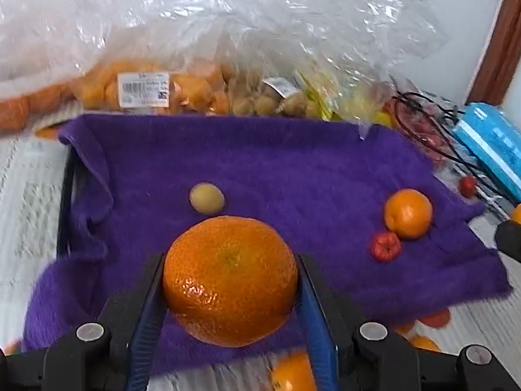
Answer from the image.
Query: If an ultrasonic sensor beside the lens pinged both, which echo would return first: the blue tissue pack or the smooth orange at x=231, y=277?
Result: The smooth orange
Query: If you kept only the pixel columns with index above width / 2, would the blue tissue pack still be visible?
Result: Yes
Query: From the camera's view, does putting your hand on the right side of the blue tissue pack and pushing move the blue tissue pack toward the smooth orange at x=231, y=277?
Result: Yes
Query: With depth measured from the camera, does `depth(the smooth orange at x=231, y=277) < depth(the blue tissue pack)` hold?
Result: Yes
